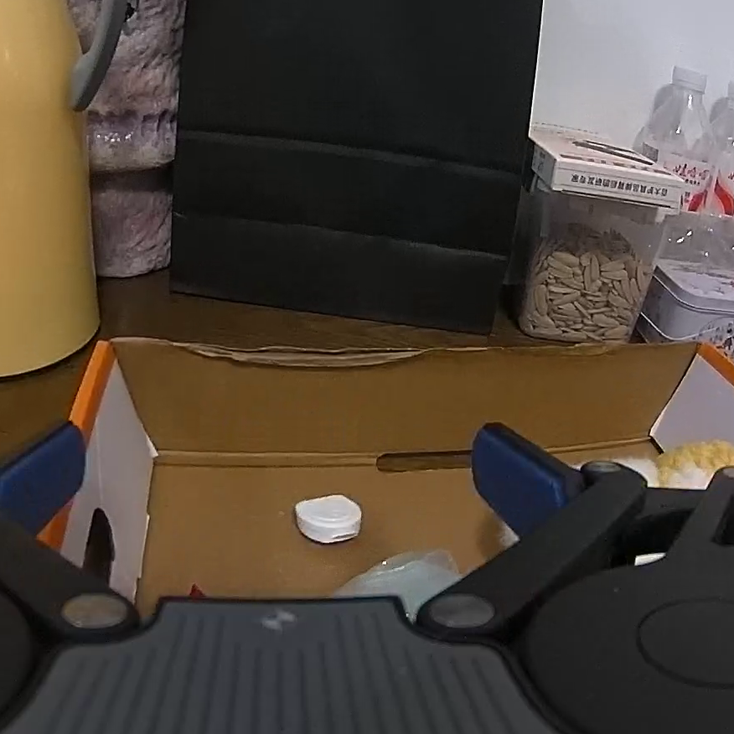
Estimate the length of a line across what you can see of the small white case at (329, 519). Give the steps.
Actual size ≈ 2.9 cm
Opposite edges: (296, 526), (362, 513)
Size in pixels = sqrt((362 - 296)^2 + (526 - 513)^2) = 67 px
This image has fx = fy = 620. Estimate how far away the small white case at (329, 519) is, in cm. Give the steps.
Distance = focal length * actual size / size in pixels = 620 * 2.9 / 67 = 26.8 cm
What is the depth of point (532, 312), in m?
0.443
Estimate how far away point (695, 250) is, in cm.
45.7
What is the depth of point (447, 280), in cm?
44.2
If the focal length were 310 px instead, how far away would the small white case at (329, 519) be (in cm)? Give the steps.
Distance = focal length * actual size / size in pixels = 310 * 2.9 / 67 = 13.4 cm
